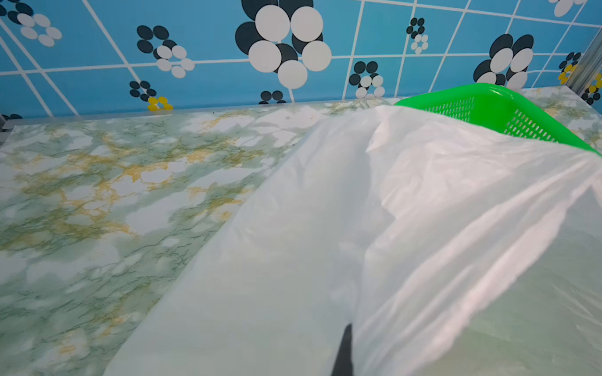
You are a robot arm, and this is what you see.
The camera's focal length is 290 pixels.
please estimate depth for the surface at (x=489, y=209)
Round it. 7 cm.
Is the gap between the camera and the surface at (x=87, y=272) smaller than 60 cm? Yes.
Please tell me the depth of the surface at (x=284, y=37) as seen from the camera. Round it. 51 cm.
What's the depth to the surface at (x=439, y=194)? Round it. 9 cm.
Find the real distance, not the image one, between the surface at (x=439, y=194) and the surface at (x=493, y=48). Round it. 65 cm.
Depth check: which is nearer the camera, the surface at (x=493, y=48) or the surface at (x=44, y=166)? The surface at (x=44, y=166).
